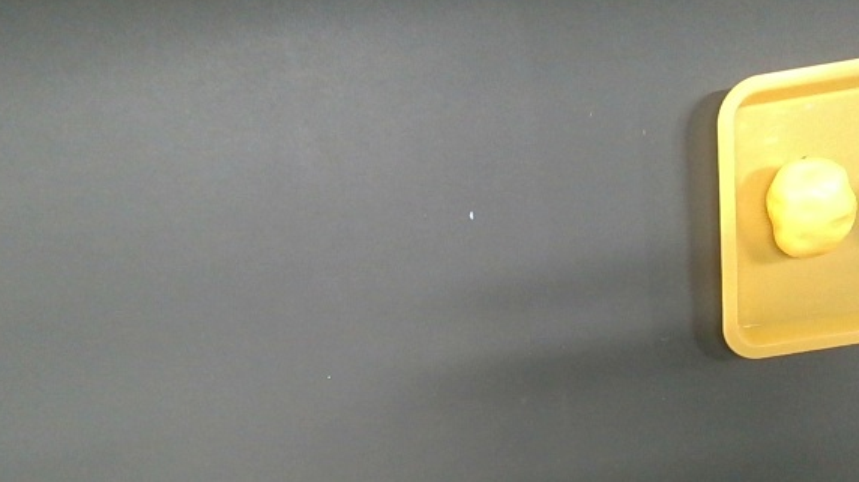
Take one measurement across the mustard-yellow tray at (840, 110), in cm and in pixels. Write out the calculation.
Physical size ≈ 26.1 cm
Edge pixels: (813, 66), (813, 349)
Size in the image = 349 - 66 = 283 px
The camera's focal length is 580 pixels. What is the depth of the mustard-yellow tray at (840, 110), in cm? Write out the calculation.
Distance = focal length * physical size / size in the image = 580 * 26.1 / 283 = 53.5 cm
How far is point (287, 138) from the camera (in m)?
0.540
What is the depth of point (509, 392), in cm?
60.4
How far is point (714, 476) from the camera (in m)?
0.630
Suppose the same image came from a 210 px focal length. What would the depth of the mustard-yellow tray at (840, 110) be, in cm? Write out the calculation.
Distance = focal length * physical size / size in the image = 210 * 26.1 / 283 = 19.4 cm
